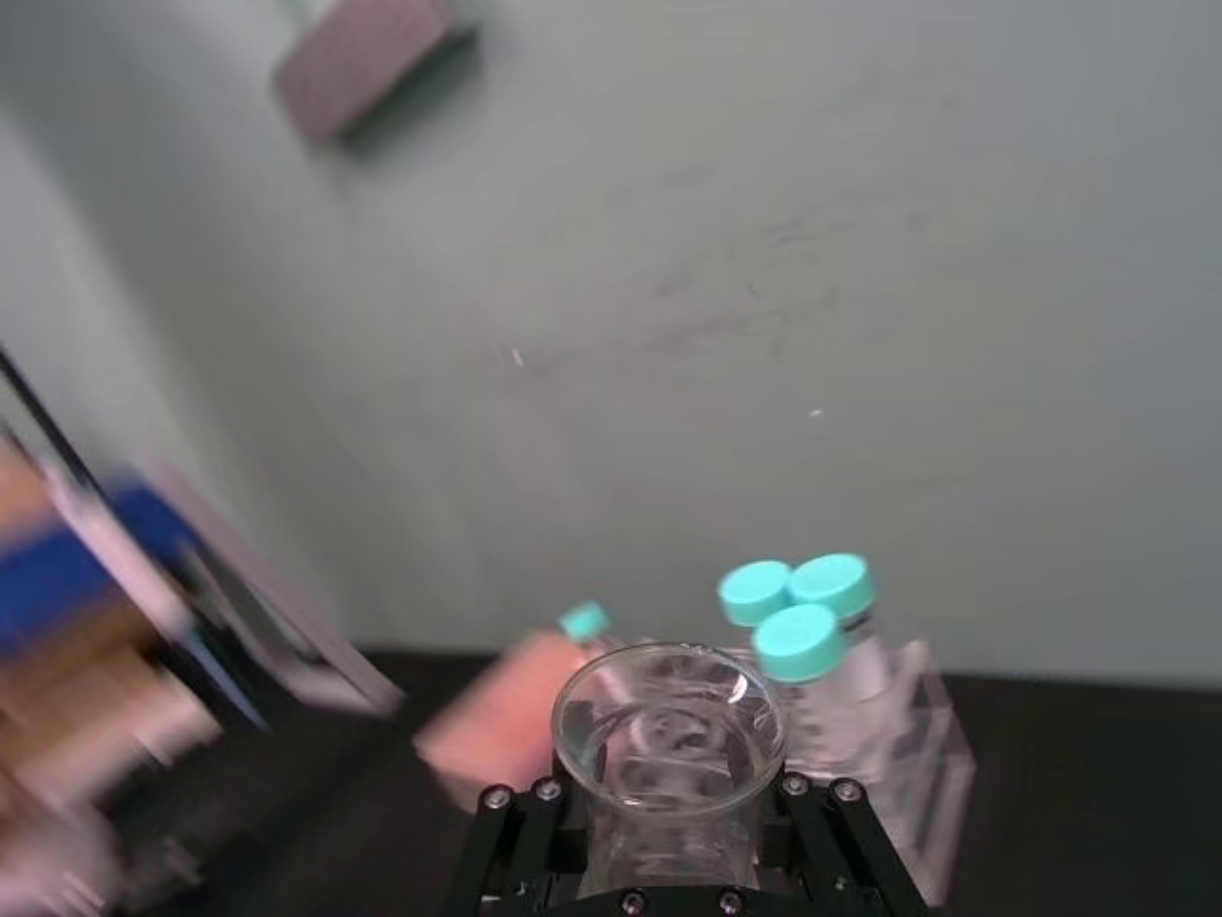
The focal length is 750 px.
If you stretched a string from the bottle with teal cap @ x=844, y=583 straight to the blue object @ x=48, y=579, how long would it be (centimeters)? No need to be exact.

58

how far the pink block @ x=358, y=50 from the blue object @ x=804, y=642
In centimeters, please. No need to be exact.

71

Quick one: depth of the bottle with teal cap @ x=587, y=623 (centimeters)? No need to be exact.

37

